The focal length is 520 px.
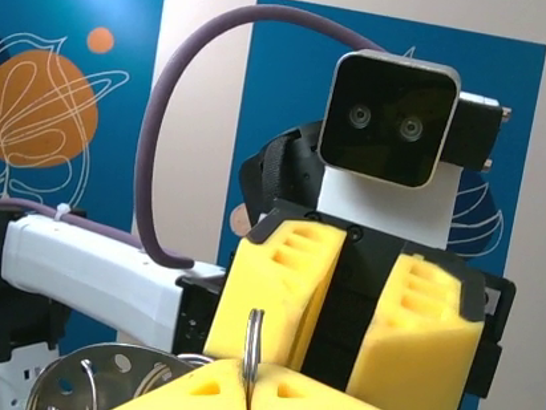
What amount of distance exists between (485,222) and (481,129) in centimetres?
63.0

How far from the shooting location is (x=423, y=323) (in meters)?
0.123

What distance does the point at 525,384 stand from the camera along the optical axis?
2.599 ft

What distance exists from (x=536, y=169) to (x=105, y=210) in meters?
0.613

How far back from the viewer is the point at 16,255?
0.375 metres

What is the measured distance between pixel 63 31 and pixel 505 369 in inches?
31.29

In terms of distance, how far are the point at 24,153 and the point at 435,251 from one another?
659 millimetres

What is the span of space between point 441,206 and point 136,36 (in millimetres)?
605

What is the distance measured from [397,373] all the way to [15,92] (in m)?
0.711

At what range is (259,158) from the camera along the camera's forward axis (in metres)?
0.287

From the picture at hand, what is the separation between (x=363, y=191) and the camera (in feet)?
0.671

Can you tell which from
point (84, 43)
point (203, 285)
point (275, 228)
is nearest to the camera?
point (275, 228)

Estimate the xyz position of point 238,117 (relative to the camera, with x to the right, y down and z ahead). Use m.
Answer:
(-0.048, -0.120, 0.717)

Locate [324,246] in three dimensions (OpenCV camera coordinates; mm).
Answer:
(16, 12, 160)

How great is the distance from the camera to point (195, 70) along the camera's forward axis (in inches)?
27.82

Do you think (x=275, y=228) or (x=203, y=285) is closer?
(x=275, y=228)

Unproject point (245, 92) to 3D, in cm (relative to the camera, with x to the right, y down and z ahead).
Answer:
(-3.9, -15.5, 71.5)

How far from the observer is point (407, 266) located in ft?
0.511

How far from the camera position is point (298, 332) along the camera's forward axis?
11.9 centimetres

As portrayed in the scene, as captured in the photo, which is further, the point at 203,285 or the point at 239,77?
the point at 239,77

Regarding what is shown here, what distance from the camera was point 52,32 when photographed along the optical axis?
2.248ft

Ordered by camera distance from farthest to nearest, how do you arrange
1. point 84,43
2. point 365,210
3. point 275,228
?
point 84,43, point 365,210, point 275,228

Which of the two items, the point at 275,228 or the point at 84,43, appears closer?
the point at 275,228
